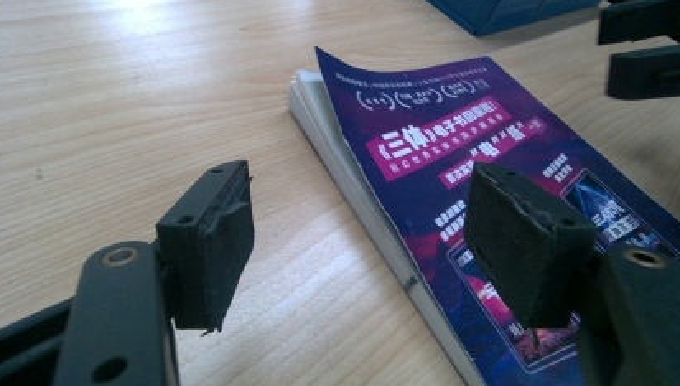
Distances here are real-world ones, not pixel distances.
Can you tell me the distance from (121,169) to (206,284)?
12.9 cm

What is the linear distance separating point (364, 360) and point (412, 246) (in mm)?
51

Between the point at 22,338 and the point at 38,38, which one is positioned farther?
the point at 38,38

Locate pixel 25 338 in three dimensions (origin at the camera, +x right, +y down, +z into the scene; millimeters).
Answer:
(-54, 25, 60)

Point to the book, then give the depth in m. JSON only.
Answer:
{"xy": [483, 149], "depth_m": 0.219}

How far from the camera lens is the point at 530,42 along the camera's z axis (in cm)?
34.4

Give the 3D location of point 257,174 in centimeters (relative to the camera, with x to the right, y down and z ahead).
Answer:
(-4.3, -1.0, 18.7)

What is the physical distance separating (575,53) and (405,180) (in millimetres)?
287

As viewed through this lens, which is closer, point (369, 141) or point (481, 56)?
point (369, 141)

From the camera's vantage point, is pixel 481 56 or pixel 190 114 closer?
pixel 190 114

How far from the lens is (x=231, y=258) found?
88 millimetres

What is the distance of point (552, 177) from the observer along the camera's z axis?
0.718ft

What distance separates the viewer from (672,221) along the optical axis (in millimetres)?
218

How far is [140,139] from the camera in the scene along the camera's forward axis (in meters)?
0.184

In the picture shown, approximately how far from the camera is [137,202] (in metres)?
0.164

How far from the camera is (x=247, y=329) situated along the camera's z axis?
142 millimetres

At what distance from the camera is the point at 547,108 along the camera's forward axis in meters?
0.281

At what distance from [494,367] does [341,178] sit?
4.20 inches
